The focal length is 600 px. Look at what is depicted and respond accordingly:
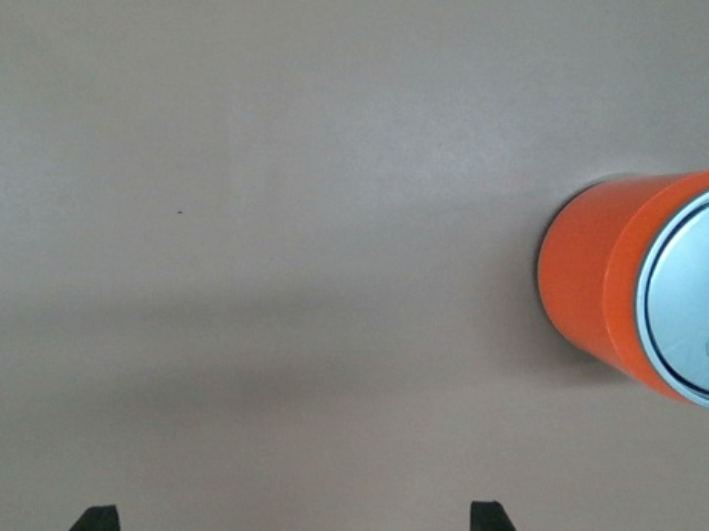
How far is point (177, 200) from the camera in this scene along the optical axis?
0.607 m

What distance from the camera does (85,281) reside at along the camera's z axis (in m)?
0.616

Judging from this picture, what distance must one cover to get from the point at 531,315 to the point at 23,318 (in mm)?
536

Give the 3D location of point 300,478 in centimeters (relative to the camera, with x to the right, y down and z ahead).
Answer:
(-5.9, 23.2, 63.4)

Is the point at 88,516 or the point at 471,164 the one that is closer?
the point at 88,516

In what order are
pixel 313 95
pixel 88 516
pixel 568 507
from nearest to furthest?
pixel 88 516, pixel 313 95, pixel 568 507

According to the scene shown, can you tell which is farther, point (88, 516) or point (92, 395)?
point (92, 395)

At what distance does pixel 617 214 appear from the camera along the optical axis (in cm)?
46.4

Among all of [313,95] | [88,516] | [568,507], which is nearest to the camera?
[88,516]

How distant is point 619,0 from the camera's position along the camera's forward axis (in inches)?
22.81

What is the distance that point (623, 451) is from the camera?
62.5cm

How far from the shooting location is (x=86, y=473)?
63.6 centimetres

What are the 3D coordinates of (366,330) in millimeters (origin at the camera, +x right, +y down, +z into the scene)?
(12, 68, 616)

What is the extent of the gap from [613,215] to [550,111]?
0.164 m

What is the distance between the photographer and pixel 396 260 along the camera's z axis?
609mm

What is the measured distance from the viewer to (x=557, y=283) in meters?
0.545

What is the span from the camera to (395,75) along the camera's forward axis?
0.589 metres

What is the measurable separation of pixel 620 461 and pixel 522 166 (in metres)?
0.329

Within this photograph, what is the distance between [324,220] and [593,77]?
0.294m

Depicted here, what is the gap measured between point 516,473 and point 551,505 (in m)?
0.054

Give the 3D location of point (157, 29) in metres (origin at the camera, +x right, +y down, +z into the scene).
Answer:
(-0.194, -0.231, 0.587)

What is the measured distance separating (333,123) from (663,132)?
32.1cm
